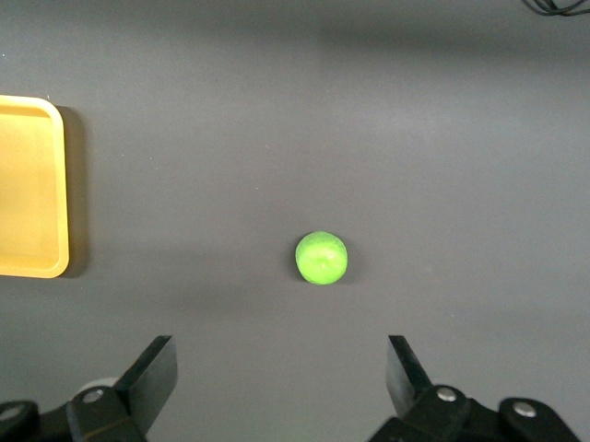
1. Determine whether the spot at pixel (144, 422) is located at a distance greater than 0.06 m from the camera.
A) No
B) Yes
B)
